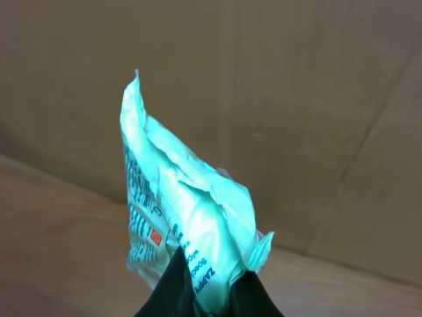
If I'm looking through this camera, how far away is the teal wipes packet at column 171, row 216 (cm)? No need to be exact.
9

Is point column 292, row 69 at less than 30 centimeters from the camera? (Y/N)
Y

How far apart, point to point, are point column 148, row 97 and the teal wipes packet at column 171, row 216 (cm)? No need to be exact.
24

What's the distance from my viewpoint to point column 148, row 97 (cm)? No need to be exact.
30

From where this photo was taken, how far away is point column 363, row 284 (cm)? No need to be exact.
40

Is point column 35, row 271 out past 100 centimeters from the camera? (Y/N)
N

